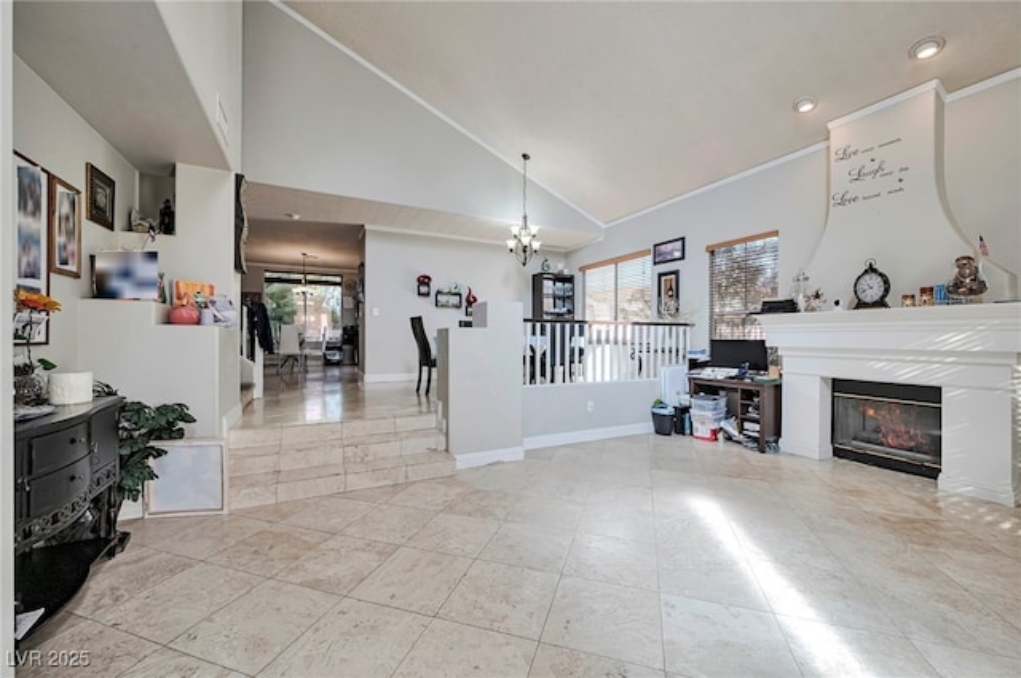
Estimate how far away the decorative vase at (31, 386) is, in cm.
194.6
